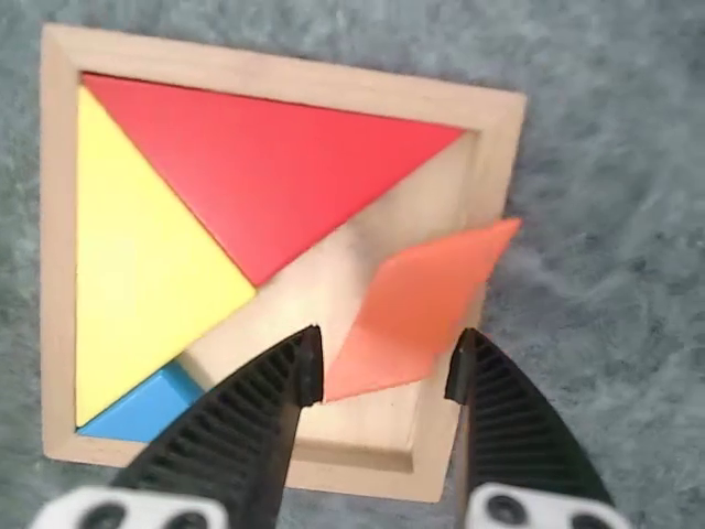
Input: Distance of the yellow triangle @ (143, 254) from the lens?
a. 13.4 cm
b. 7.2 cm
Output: a. 13.4 cm
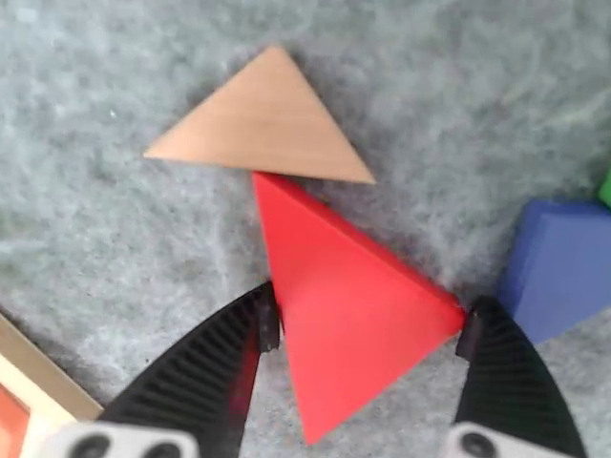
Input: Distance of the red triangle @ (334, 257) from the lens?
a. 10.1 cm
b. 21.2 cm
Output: a. 10.1 cm
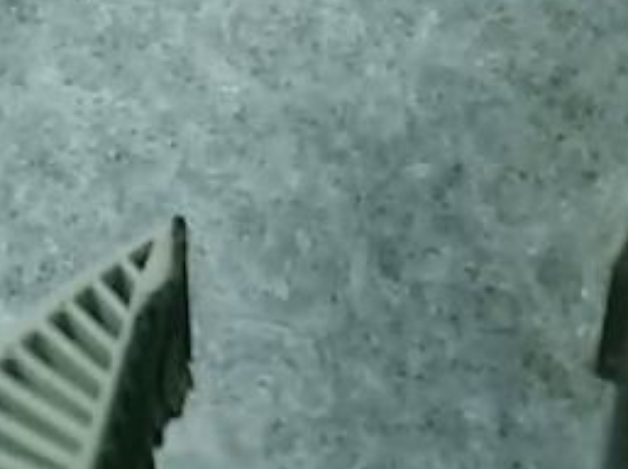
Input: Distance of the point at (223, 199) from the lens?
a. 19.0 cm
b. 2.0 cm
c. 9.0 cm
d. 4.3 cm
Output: a. 19.0 cm
